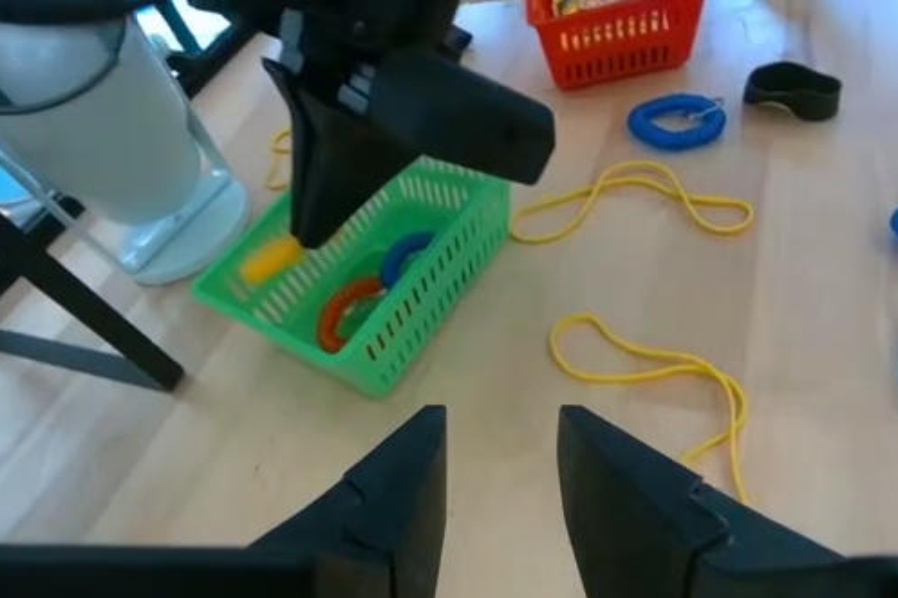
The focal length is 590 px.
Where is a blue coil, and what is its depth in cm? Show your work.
Pixel: (696, 107)
Opposite edges: (627, 122), (725, 122)
Span in the image = 725 - 627 = 98 px
Physical span: about 5.5 cm
Depth = focal length * physical span / span in the image = 590 * 5.5 / 98 = 33.1 cm
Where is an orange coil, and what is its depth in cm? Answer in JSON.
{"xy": [365, 288], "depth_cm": 31.6}
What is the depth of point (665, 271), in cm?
29.4
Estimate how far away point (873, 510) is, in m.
0.204
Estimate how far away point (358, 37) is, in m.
0.215
